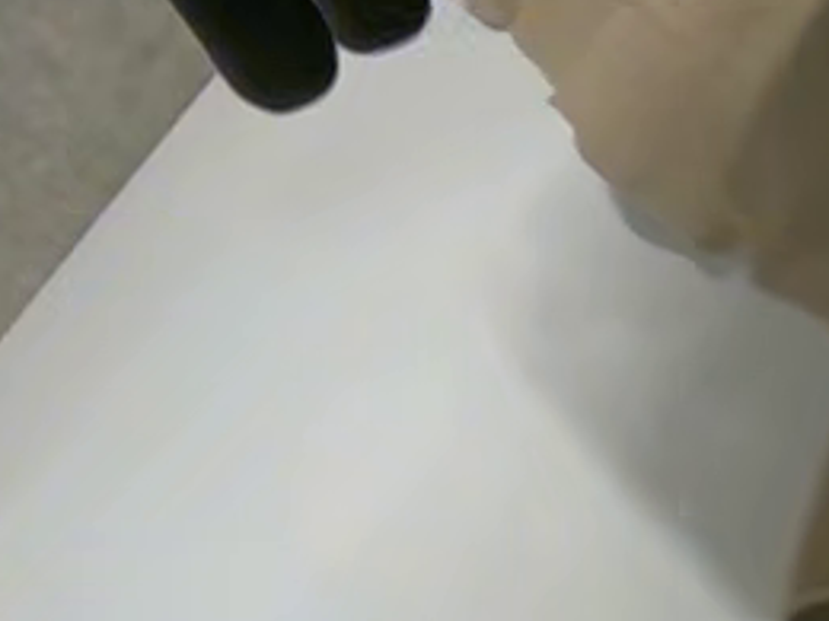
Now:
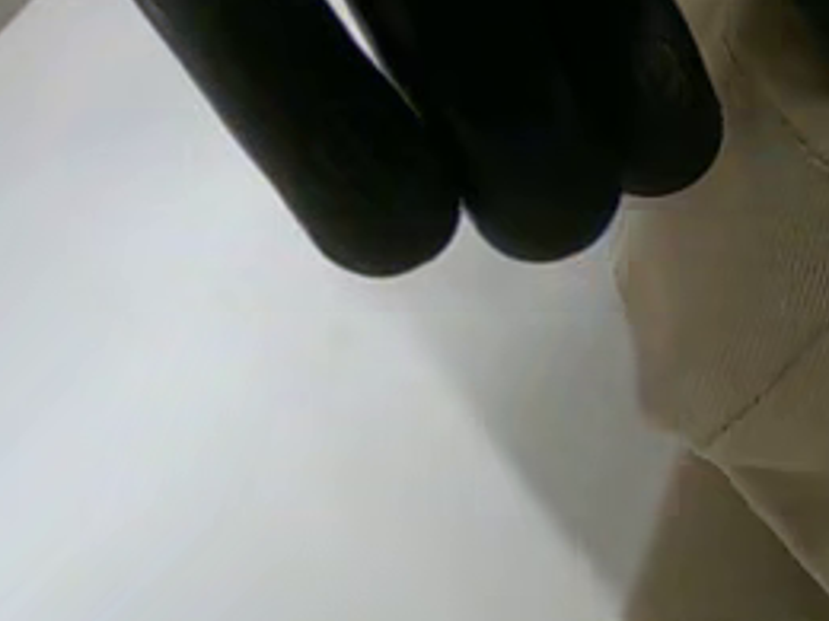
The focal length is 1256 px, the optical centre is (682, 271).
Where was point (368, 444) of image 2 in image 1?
[562, 454]
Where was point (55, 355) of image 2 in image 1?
[279, 389]
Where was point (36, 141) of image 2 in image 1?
[239, 202]
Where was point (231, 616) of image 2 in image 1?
[457, 600]
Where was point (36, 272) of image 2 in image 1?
[253, 318]
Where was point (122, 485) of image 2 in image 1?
[352, 497]
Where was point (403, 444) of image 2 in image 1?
[593, 453]
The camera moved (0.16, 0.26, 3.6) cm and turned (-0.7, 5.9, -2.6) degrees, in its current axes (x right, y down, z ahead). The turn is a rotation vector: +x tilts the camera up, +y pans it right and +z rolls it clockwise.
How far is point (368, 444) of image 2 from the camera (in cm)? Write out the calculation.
Same point in image 1: (562, 454)
Lens distortion: small
Corrected for the turn = (562, 454) rotated by (0.7, -5.9, 2.6) degrees = (422, 432)
Disparity in x = 422 - 368 = 54 px
Pixels from centre = 422 - 682 = -260 px
Depth = (focal length * move right - pixels from centre * move ahead) / disparity = (1256 * 0.16 - (-260) * 3.6) / 54 = (200.96 - (-936)) / 54 = 1136.96 / 54 = 21.1 cm
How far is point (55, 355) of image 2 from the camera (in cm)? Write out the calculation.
Same point in image 1: (279, 389)
Lens distortion: small
Corrected for the turn = (279, 389) rotated by (0.7, -5.9, 2.6) degrees = (127, 356)
Disparity in x = 127 - 55 = 72 px
Pixels from centre = 127 - 682 = -555 px
Depth = (focal length * move right - pixels from centre * move ahead) / disparity = (1256 * 0.16 - (-555) * 3.6) / 72 = (200.96 - (-1998)) / 72 = 2198.96 / 72 = 30.5 cm
